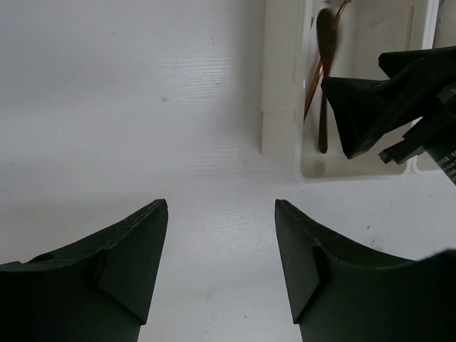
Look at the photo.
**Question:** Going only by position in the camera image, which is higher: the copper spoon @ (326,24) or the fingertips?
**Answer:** the copper spoon @ (326,24)

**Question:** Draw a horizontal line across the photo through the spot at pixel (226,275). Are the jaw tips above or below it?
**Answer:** above

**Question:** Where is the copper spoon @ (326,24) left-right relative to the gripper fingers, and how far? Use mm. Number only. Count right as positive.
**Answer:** +121

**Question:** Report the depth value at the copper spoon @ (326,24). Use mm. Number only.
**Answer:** 328

